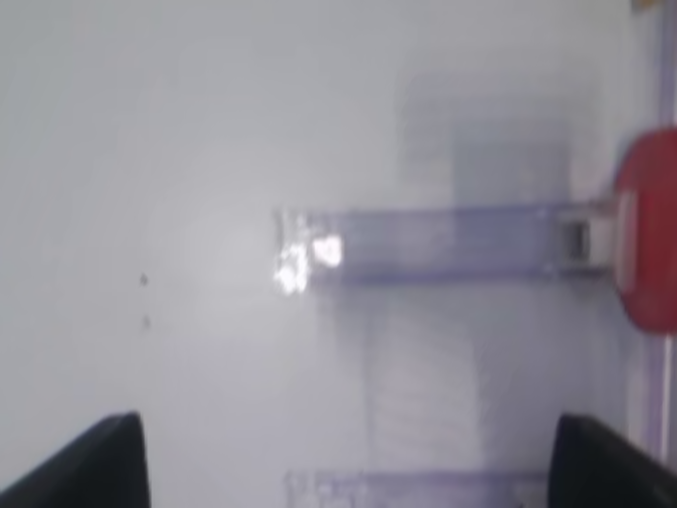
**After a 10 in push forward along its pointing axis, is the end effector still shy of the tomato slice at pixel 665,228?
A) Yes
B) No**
B

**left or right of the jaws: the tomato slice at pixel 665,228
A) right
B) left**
A

